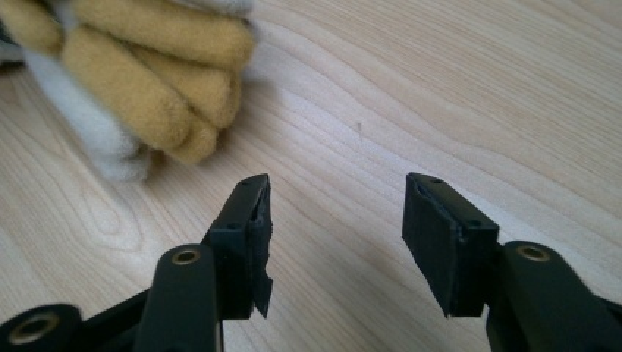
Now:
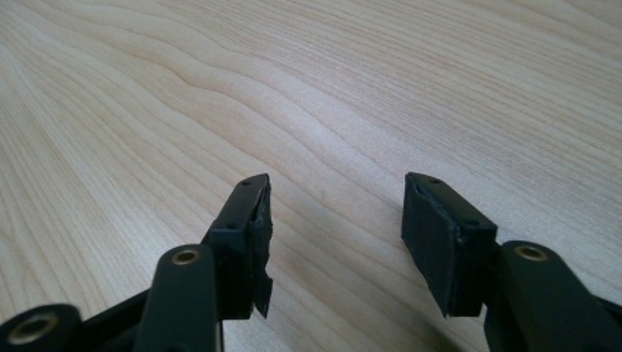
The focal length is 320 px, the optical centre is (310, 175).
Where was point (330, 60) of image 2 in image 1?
[361, 20]
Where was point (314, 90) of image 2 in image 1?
[348, 43]
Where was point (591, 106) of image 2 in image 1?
[569, 70]
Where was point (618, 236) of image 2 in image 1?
[583, 162]
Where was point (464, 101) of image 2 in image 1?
[473, 61]
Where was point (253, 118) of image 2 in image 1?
[294, 63]
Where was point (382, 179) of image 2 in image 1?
[409, 117]
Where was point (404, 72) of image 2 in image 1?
[425, 34]
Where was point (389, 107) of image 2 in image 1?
[413, 62]
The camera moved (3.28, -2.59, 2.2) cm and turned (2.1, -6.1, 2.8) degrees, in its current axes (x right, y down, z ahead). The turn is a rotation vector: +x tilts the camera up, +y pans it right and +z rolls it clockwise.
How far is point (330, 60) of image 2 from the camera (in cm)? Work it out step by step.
Same point in image 1: (361, 20)
Lens distortion: small
Without the rotation = (361, 20) rotated by (-2.1, 6.1, -2.8) degrees = (388, 28)
Shift in x = 388 − 330 = 58 px
Pixels from centre = 388 − 310 = 78 px
Depth = (focal length × move right − pixels from centre × move ahead) / shift = (320 × 3.28 − 78 × 2.2) / 58 = (1049.6 − 171.6) / 58 = 878 / 58 = 15.1 cm
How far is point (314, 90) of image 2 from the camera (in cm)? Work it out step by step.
Same point in image 1: (348, 43)
Lens distortion: small
Without the rotation = (348, 43) rotated by (-2.1, 6.1, -2.8) degrees = (376, 52)
Shift in x = 376 − 314 = 62 px
Pixels from centre = 376 − 310 = 66 px
Depth = (focal length × move right − pixels from centre × move ahead) / shift = (320 × 3.28 − 66 × 2.2) / 62 = (1049.6 − 145.2) / 62 = 904.4 / 62 = 14.6 cm
